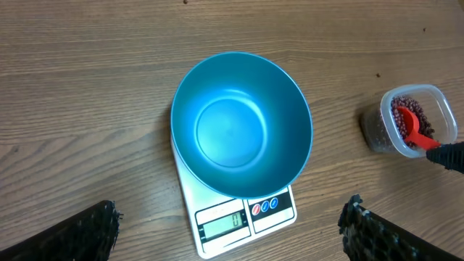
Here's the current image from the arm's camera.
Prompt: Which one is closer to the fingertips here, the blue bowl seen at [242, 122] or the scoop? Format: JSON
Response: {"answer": "blue bowl"}

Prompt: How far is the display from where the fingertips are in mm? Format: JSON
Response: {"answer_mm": 230}

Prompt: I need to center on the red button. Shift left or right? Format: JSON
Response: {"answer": "right"}

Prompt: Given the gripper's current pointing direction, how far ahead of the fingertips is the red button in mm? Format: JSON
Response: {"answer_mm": 175}

